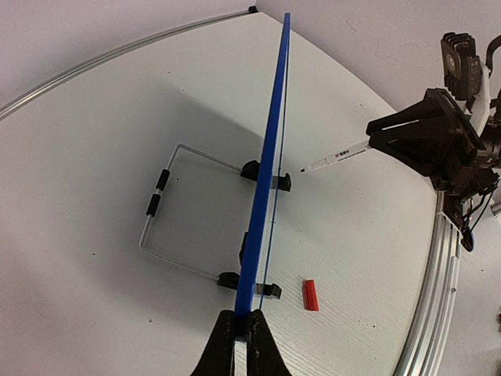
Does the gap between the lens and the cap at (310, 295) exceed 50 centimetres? No.
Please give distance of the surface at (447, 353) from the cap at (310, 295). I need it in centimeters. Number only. 33.6
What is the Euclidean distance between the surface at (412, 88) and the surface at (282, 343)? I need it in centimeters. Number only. 71.5
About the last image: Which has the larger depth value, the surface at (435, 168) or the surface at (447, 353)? surface at (447, 353)
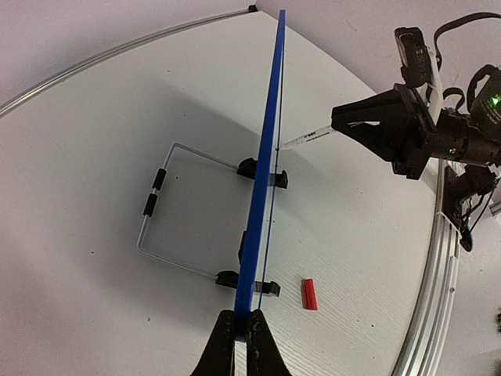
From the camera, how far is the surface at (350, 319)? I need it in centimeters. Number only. 31.5
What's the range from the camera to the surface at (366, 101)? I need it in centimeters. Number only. 25.4
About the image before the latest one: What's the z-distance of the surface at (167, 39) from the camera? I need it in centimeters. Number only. 49.9
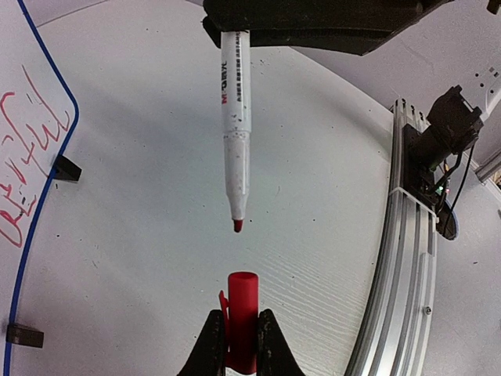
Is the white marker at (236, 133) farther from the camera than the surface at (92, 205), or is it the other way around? surface at (92, 205)
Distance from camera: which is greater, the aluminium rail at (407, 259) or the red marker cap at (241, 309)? aluminium rail
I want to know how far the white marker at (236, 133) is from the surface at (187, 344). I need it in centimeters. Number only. 18.1
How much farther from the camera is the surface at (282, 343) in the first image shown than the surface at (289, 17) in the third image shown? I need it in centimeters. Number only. 20.0
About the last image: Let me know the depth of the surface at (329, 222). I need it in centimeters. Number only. 29.3
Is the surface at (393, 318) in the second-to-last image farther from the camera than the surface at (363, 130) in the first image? No.
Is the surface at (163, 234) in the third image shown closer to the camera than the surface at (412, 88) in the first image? Yes.
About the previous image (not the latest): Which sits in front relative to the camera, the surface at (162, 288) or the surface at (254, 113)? surface at (162, 288)
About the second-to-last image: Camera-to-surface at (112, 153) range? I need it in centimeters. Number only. 32.8
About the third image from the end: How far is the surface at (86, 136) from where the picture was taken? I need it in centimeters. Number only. 32.9
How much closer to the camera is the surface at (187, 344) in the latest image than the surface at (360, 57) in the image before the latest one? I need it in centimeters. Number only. 48.3
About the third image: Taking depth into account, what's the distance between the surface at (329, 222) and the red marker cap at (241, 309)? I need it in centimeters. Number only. 23.2
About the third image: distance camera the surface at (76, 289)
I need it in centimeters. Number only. 17.9
